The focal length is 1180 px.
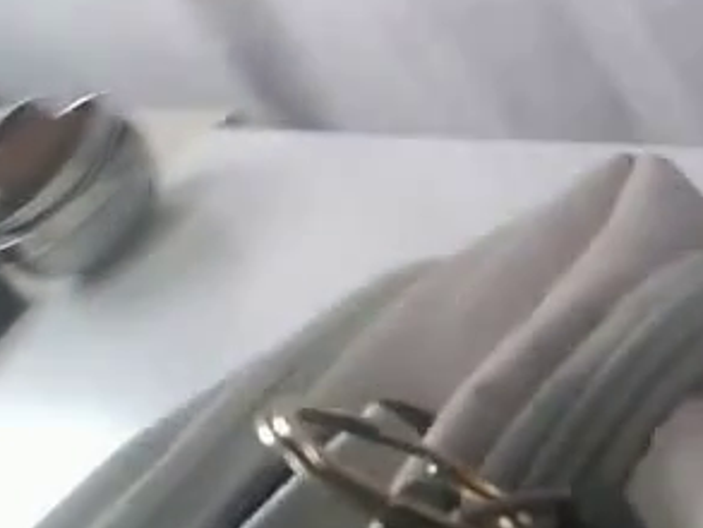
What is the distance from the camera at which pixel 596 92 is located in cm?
76.8

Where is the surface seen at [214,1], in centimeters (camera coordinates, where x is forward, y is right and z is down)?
(103.5, -11.5, -22.5)

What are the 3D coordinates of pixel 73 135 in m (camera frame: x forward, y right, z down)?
(0.896, -0.201, -0.094)

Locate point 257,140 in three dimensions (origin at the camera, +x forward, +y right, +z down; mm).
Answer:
(982, -75, -101)

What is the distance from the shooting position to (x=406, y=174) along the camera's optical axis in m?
0.78

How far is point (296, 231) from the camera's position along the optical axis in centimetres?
80.4

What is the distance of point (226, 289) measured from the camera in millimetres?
802

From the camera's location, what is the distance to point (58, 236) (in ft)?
2.91

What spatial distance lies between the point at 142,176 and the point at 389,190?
232 millimetres

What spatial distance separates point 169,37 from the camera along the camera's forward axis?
1148 mm

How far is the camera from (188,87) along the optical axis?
1199mm

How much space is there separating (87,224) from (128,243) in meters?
0.08

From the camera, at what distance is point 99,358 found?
33.08 inches

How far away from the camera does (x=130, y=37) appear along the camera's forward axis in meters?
1.22

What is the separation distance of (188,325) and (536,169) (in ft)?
0.85
